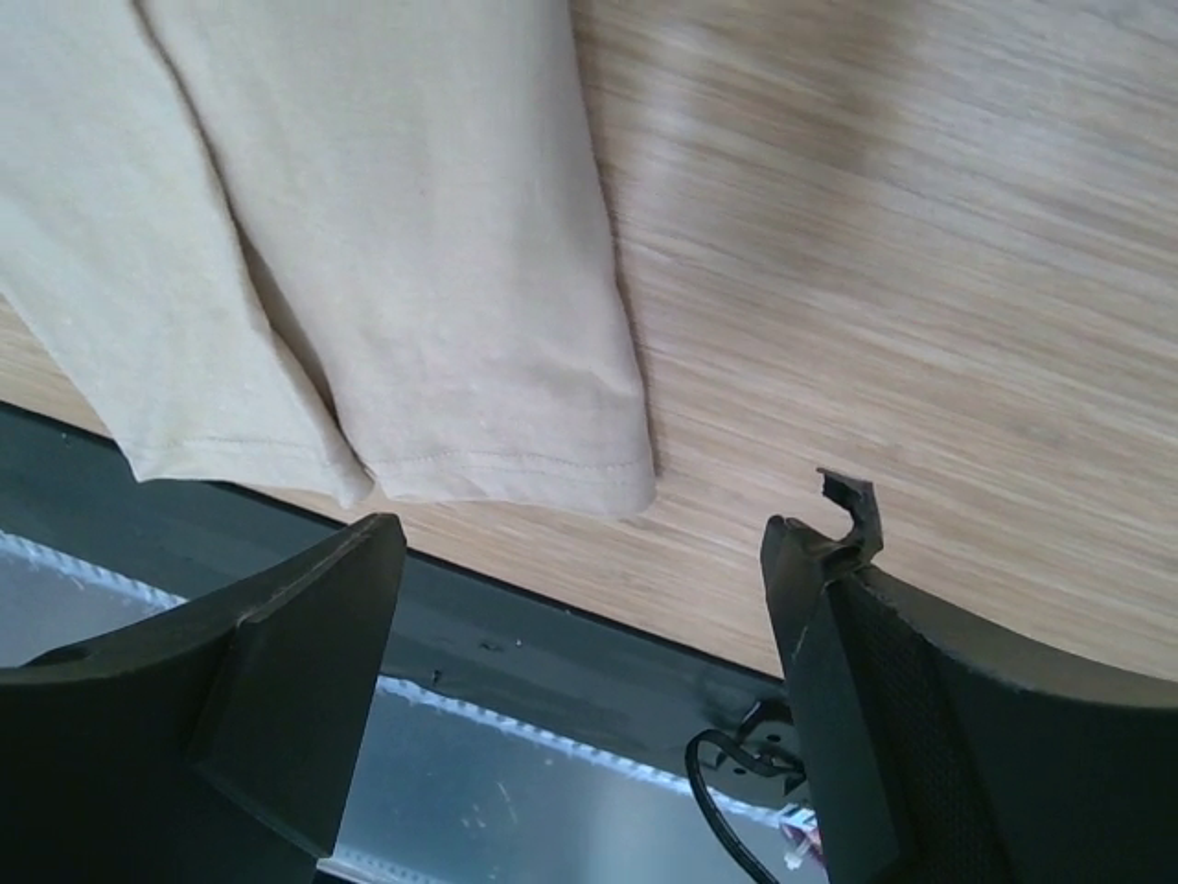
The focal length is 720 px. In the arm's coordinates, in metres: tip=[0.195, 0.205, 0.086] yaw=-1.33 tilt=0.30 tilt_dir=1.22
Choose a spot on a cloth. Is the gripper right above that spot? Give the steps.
Cloth: at (308, 249)
Going straight down, the gripper lands at: (650, 335)
Offset right in the image ≈ -0.104 m
Offset up in the image ≈ 0.015 m
Image right, in the arm's axes = (cos(yaw), sin(yaw)) = (cos(-1.33), sin(-1.33)) = (0.238, -0.971)
Image up, in the arm's axes = (-sin(yaw), cos(yaw)) = (0.971, 0.238)
Move = offset right · image right + offset up · image up = -0.104 · (0.238, -0.971) + 0.015 · (0.971, 0.238) = (-0.010, 0.105) m
Goal = tip + move = (0.195, 0.205) + (-0.010, 0.105) = (0.185, 0.310) m
Length of the move = √((-0.010)² + 0.105²) = 0.105 m
Lined up (within 0.02 m)? 0.105 ≥ 0.02, so no
